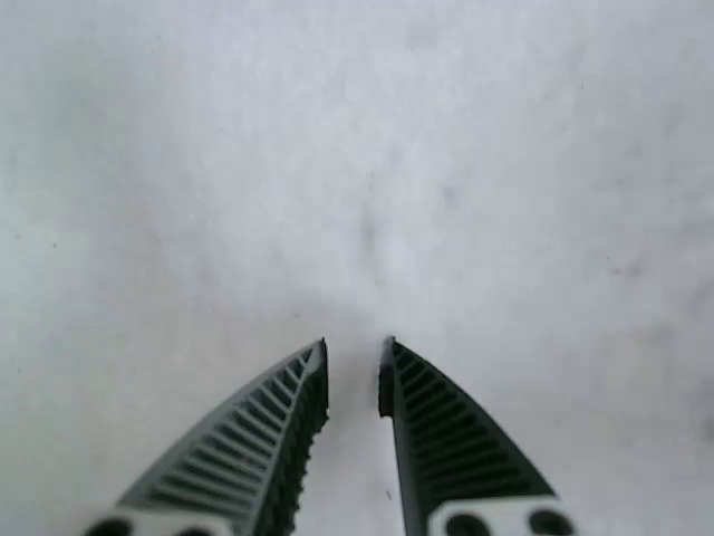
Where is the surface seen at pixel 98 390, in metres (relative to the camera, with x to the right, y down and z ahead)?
(-0.076, 0.036, 0.149)

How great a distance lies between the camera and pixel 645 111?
12.1cm

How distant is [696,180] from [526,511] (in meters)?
0.09

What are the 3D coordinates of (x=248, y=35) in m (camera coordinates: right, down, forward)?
(-0.030, -0.064, 0.140)

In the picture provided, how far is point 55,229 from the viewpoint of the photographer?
0.15 meters

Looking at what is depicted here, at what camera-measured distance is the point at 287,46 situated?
5.43 inches

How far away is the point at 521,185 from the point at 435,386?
5.5 cm

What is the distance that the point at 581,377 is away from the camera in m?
0.12

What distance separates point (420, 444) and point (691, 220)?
0.08 meters

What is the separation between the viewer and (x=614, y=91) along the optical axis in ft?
0.40

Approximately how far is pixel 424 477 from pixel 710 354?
0.08 meters

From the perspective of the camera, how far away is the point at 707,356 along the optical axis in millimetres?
119

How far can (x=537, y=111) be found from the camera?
0.13m

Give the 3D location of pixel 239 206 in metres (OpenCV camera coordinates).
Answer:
(-0.033, -0.017, 0.140)

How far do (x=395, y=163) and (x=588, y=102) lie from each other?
0.05 metres

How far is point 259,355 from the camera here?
0.457ft

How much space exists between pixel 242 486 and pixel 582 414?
3.33 inches

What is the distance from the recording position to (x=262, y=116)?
0.456 feet
